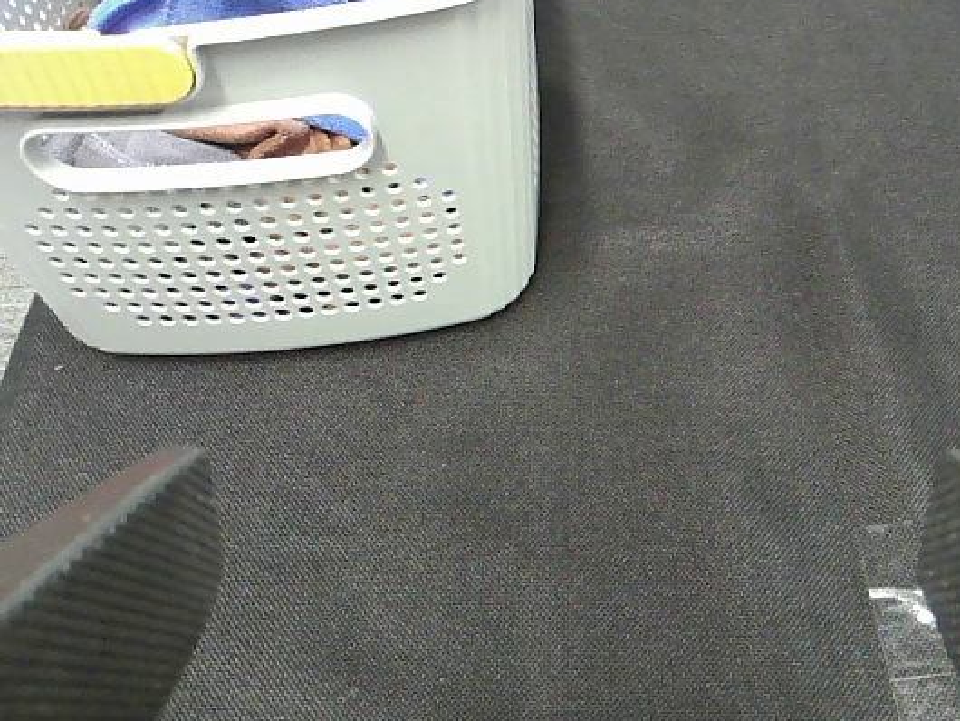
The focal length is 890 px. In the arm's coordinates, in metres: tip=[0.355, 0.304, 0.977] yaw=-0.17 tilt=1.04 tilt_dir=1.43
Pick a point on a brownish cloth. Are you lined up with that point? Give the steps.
Brownish cloth: pixel (272, 136)
Going straight down, the gripper lands: below the picture
Error right in the picture ~ -0.158 m
Error up in the picture ~ 0.293 m
Picture right, in the arm's axes = (cos(yaw), sin(yaw)) = (cos(-0.17), sin(-0.17)) = (0.986, -0.169)
Picture up, in the arm's axes = (-sin(yaw), cos(yaw)) = (0.169, 0.986)
Move = error right * picture right + error up * picture up = -0.158 * (0.986, -0.169) + 0.293 * (0.169, 0.986) = (-0.106, 0.316) m
Target = tip + move = (0.355, 0.304) + (-0.106, 0.316) = (0.249, 0.620) m
Length of the move = sqrt((-0.106)**2 + 0.316**2) = 0.333 m
Lined up (within 0.02 m)? 0.333 >= 0.02, so no
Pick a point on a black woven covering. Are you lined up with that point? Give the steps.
Black woven covering: pixel (763, 245)
Going straight down, the gripper lands: below the picture
Error right in the picture ~ 0.096 m
Error up in the picture ~ 0.262 m
Picture right, in the arm's axes = (cos(yaw), sin(yaw)) = (cos(-0.17), sin(-0.17)) = (0.986, -0.169)
Picture up, in the arm's axes = (-sin(yaw), cos(yaw)) = (0.169, 0.986)
Move = error right * picture right + error up * picture up = 0.096 * (0.986, -0.169) + 0.262 * (0.169, 0.986) = (0.139, 0.242) m
Target = tip + move = (0.355, 0.304) + (0.139, 0.242) = (0.494, 0.546) m
Length of the move = sqrt(0.139**2 + 0.242**2) = 0.279 m
Lined up (within 0.02 m)? 0.279 >= 0.02, so no
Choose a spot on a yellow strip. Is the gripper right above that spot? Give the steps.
Yellow strip: pixel (91, 73)
Going straight down, the gripper lands: below the picture
Error right in the picture ~ -0.153 m
Error up in the picture ~ 0.178 m
Picture right, in the arm's axes = (cos(yaw), sin(yaw)) = (cos(-0.17), sin(-0.17)) = (0.986, -0.169)
Picture up, in the arm's axes = (-sin(yaw), cos(yaw)) = (0.169, 0.986)
Move = error right * picture right + error up * picture up = -0.153 * (0.986, -0.169) + 0.178 * (0.169, 0.986) = (-0.121, 0.201) m
Target = tip + move = (0.355, 0.304) + (-0.121, 0.201) = (0.234, 0.505) m
Length of the move = sqrt((-0.121)**2 + 0.201**2) = 0.235 m
Lined up (within 0.02 m)? 0.235 >= 0.02, so no
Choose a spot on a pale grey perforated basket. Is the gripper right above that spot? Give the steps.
Pale grey perforated basket: pixel (451, 156)
Going straight down, the gripper lands: below the picture
Error right in the picture ~ -0.051 m
Error up in the picture ~ 0.206 m
Picture right, in the arm's axes = (cos(yaw), sin(yaw)) = (cos(-0.17), sin(-0.17)) = (0.986, -0.169)
Picture up, in the arm's axes = (-sin(yaw), cos(yaw)) = (0.169, 0.986)
Move = error right * picture right + error up * picture up = -0.051 * (0.986, -0.169) + 0.206 * (0.169, 0.986) = (-0.015, 0.212) m
Target = tip + move = (0.355, 0.304) + (-0.015, 0.212) = (0.340, 0.516) m
Length of the move = sqrt((-0.015)**2 + 0.212**2) = 0.213 m
Lined up (within 0.02 m)? 0.213 >= 0.02, so no
